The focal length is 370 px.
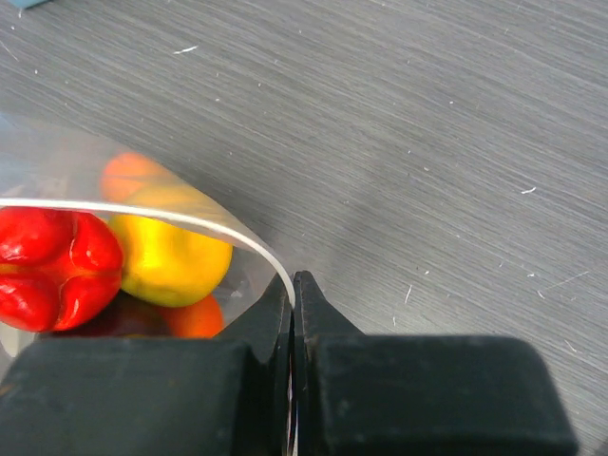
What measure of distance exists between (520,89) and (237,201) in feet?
0.89

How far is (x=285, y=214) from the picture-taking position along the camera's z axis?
0.34 metres

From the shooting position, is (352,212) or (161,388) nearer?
(161,388)

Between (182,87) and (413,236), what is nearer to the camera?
(413,236)

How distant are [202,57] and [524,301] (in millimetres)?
368

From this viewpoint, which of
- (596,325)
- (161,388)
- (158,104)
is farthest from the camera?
(158,104)

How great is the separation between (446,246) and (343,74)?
0.596 ft

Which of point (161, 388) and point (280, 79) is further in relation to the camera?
point (280, 79)

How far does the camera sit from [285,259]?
1.112 feet

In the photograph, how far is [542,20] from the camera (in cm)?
32.6

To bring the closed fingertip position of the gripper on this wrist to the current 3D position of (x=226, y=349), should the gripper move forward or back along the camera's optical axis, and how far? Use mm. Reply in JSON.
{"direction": "back", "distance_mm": 112}

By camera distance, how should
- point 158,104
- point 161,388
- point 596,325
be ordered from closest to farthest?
point 161,388 < point 596,325 < point 158,104

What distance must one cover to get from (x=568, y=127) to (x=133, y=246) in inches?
14.01

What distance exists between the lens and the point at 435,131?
1.085ft

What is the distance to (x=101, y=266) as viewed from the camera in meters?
0.17

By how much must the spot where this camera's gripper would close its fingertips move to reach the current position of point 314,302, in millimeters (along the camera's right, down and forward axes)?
(7, 2, -43)

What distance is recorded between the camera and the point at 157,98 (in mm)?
361

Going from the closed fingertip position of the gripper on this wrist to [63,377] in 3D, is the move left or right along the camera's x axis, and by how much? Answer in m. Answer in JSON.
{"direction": "left", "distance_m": 0.019}

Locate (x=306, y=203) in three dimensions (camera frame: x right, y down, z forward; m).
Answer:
(0.007, -0.026, 0.340)

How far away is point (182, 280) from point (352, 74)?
0.817 feet

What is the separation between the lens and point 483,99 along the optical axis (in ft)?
1.08

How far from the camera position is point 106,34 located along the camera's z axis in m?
0.37

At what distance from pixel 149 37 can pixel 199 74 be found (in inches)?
2.60

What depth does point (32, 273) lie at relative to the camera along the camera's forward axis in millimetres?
157

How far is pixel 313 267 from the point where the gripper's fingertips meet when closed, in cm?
18.8

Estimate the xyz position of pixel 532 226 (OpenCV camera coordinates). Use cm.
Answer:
(20.0, -0.5, 31.7)

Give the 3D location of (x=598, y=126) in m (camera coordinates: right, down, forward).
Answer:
(0.256, -0.090, 0.316)
